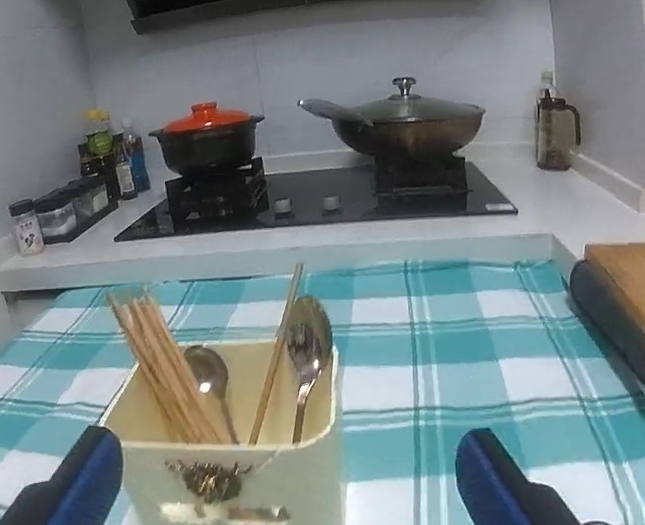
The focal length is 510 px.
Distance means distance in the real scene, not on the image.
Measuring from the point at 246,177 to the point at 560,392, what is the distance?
0.787 meters

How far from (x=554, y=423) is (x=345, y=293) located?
37.8cm

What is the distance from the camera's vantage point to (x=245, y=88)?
1.265 m

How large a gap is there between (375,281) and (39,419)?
20.02 inches

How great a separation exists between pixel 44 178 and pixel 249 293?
64.8 centimetres

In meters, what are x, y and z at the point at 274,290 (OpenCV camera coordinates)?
(-0.074, 0.042, 0.768)

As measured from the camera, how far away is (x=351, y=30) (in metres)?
1.185

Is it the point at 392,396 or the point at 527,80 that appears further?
the point at 527,80

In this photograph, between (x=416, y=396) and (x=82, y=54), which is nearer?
(x=416, y=396)

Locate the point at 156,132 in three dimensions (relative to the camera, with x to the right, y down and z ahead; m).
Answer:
(-0.352, -0.282, 1.020)

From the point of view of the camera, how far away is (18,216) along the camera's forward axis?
2.862 ft

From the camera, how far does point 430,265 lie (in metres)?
0.780

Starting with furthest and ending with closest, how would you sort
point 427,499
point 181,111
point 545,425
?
1. point 181,111
2. point 545,425
3. point 427,499

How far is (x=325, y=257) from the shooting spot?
79.5cm

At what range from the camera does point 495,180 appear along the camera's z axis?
105.4 centimetres

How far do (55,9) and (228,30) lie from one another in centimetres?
46.8

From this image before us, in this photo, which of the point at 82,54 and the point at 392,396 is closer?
the point at 392,396

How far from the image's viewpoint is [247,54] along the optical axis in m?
1.227

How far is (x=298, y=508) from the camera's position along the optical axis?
1.005 feet

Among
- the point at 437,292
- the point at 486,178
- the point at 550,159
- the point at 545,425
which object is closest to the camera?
the point at 545,425

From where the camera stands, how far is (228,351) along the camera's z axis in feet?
1.331

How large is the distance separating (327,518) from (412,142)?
2.424 ft

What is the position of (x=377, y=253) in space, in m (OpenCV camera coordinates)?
(0.086, -0.014, 0.786)
